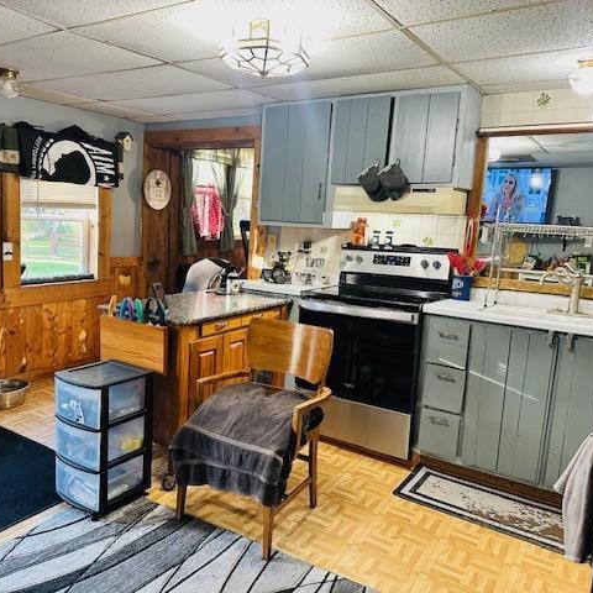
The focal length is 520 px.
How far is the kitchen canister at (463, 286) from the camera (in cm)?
334.0
